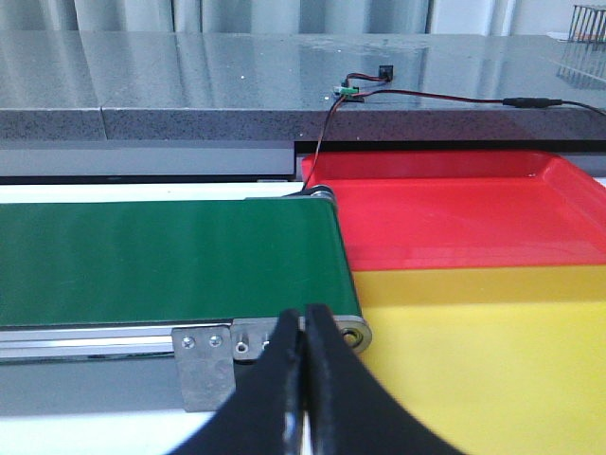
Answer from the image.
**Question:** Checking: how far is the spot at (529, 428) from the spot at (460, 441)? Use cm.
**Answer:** 4.5 cm

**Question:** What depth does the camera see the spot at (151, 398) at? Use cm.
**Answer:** 30.0 cm

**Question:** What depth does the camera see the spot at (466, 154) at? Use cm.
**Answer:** 57.1 cm

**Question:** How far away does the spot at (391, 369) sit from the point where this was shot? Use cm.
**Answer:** 31.9 cm

